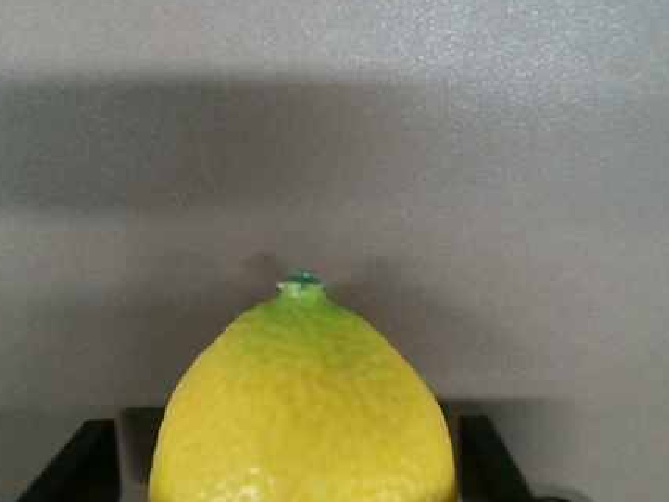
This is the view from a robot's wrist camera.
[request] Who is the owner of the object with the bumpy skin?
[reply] The photo does not show who owns it.
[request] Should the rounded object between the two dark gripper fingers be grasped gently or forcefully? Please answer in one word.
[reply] Gently
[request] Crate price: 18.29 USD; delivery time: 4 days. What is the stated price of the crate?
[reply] The stated price of the crate is 18.29 USD.
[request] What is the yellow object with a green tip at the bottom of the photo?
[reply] A lemon
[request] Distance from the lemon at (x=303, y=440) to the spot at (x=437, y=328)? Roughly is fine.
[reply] 2 in.
